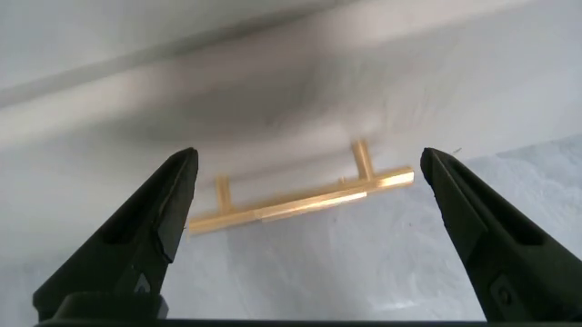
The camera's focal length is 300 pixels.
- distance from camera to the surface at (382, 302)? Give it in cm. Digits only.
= 59.5
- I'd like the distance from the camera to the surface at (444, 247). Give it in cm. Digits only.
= 58.4
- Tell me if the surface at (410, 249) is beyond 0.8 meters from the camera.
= no
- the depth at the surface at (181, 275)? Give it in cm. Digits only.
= 65.2
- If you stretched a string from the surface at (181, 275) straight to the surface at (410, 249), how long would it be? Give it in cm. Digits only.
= 49.1
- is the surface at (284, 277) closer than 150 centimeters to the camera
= yes
